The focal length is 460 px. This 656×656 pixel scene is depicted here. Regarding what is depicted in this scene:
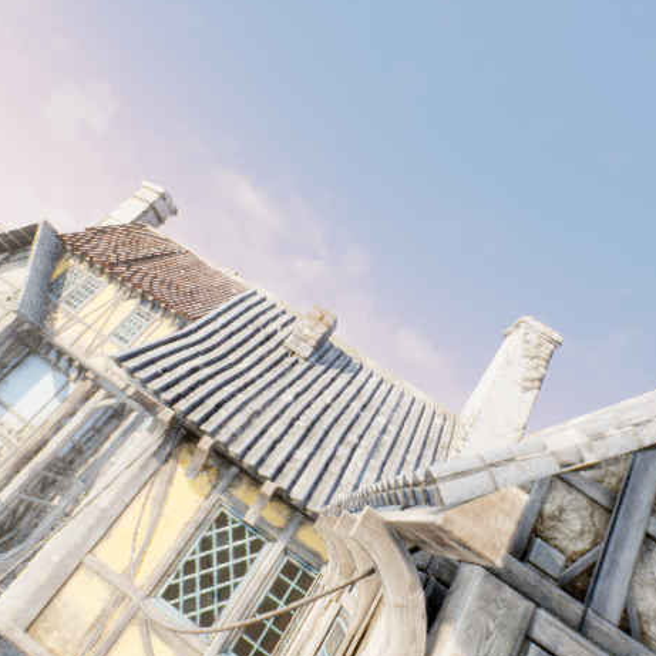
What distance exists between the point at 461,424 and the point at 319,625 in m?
4.97

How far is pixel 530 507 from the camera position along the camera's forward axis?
2.29 meters

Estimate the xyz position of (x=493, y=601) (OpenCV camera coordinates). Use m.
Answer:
(0.74, 1.21, 2.02)

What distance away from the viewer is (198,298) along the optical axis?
1673 centimetres

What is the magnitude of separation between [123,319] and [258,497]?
1183cm

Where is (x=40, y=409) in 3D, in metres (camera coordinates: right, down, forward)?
(-9.10, 2.56, 15.31)

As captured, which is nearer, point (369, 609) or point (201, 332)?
point (369, 609)

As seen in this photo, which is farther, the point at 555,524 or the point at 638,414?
the point at 555,524

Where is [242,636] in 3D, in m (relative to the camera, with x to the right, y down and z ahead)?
(-1.02, 3.76, 5.78)

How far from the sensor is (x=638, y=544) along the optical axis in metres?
2.22

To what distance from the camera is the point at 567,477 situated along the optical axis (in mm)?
2357

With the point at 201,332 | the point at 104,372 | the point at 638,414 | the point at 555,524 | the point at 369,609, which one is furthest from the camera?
the point at 104,372

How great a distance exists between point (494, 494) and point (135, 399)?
1520cm

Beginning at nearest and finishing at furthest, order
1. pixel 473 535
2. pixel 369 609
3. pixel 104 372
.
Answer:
pixel 473 535 → pixel 369 609 → pixel 104 372

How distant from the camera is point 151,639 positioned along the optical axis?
225 inches

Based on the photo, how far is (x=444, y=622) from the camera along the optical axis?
208 cm

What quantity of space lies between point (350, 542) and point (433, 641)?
981mm

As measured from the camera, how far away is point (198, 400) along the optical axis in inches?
256

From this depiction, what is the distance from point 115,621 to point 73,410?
36.4 feet

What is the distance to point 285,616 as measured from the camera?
5881mm

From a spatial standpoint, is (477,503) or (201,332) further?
(201,332)

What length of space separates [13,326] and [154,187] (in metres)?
8.75

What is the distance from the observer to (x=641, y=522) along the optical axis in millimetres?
2259
